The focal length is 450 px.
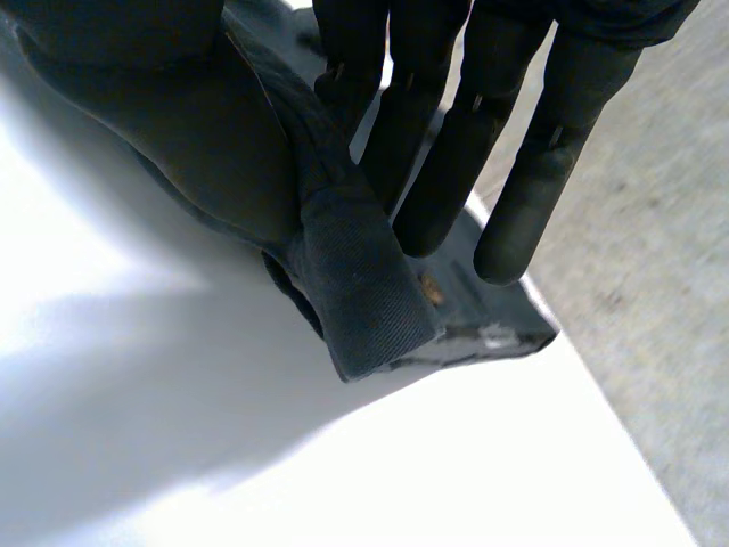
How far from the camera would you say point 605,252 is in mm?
542

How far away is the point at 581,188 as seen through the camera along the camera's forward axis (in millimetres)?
557

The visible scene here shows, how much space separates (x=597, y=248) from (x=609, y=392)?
0.175 m

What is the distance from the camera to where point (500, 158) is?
24.39 inches

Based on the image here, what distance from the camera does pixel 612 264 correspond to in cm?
53.8

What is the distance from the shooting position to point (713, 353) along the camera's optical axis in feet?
1.575

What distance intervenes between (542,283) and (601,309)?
76 mm

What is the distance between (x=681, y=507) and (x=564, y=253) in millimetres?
313

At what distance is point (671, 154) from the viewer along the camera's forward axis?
50.1 cm

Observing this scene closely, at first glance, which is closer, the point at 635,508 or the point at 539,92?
the point at 635,508

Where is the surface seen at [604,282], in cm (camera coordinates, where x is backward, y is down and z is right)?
(-54.3, 1.5, 29.7)

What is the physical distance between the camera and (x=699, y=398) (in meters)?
0.487

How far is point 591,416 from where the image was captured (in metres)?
0.503

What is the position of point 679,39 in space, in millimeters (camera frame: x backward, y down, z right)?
(-497, -258, 357)
